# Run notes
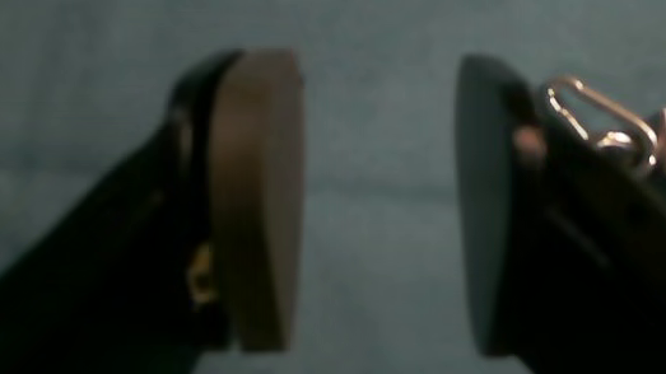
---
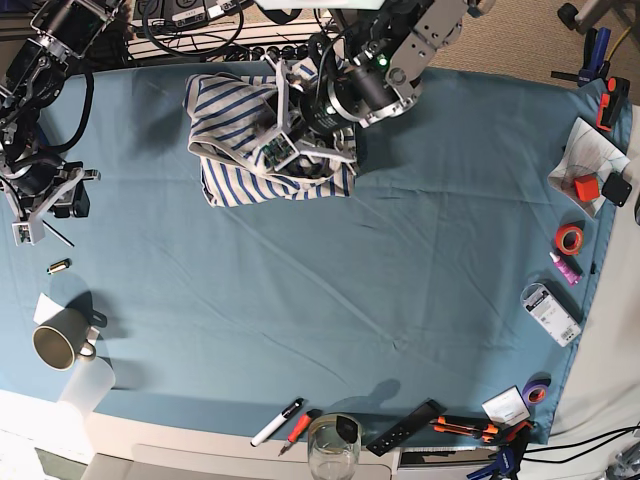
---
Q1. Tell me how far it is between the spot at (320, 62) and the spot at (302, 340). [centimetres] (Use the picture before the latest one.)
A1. about 8.2 cm

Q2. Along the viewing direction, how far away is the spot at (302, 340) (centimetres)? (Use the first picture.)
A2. about 20.9 cm

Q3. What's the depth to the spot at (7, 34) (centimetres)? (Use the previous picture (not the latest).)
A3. about 21.1 cm

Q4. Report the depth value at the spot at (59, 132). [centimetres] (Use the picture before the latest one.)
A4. about 21.0 cm

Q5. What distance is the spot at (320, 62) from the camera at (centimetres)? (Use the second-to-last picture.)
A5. about 20.7 cm

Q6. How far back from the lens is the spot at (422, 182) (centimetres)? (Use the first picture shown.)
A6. about 20.7 cm

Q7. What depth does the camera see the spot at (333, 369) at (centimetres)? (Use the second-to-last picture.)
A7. about 20.9 cm

